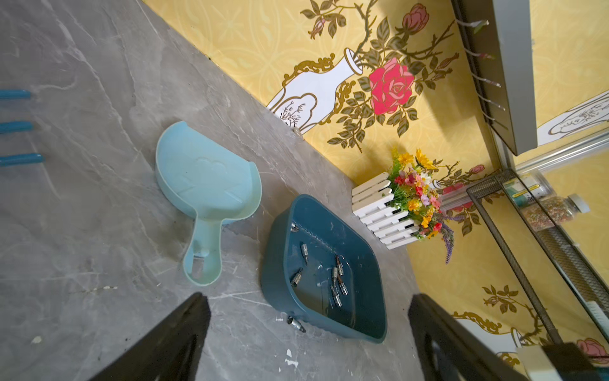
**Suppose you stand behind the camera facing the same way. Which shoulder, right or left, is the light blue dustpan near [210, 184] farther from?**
right

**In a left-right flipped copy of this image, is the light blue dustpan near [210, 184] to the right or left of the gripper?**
right

